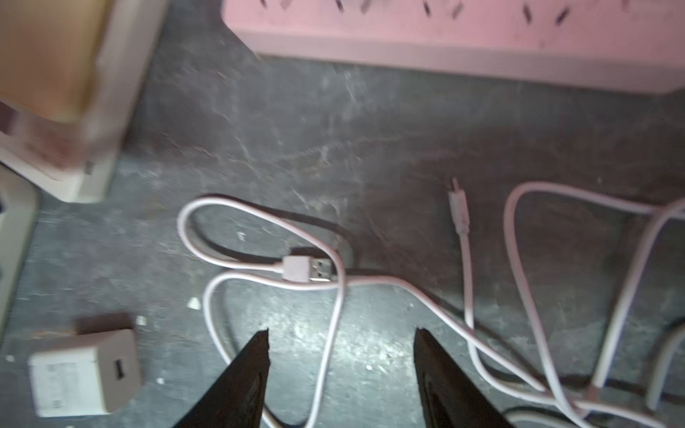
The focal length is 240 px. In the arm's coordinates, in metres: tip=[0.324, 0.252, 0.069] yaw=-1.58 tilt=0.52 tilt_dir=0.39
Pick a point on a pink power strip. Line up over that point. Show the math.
Pink power strip: at (612, 45)
Spot straight below the gripper: (359, 298)
Offset right in the image: about 0.109 m
Offset up in the image: about 0.114 m
Image right, in the arm's axes = (cos(yaw), sin(yaw)) = (cos(-1.58), sin(-1.58)) = (-0.009, -1.000)
Image up, in the arm's axes = (-sin(yaw), cos(yaw)) = (1.000, -0.009)
Move = offset right * image right + offset up * image up = 0.109 * (-0.009, -1.000) + 0.114 * (1.000, -0.009) = (0.113, -0.110) m
Goal = tip + move = (0.324, 0.252) + (0.113, -0.110) = (0.437, 0.142) m
Length of the move = sqrt(0.113^2 + (-0.110)^2) = 0.158 m
Already lined up (within 0.02 m)? 0.158 >= 0.02, so no
